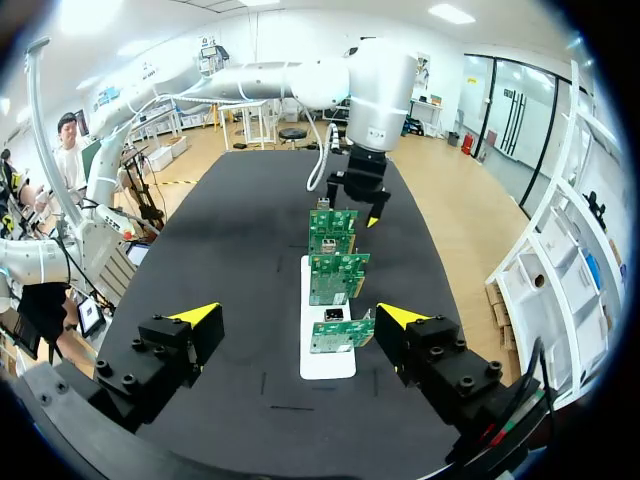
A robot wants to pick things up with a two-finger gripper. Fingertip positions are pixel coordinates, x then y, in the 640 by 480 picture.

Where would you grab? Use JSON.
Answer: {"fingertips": [[302, 266], [371, 275]]}

